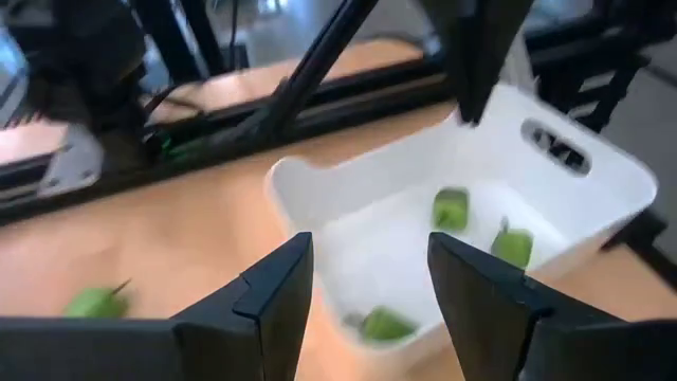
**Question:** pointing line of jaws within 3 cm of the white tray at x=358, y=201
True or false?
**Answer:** False

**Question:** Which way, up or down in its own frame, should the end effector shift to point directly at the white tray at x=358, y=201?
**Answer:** Down

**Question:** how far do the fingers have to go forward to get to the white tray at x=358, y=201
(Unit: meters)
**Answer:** 0.171 m

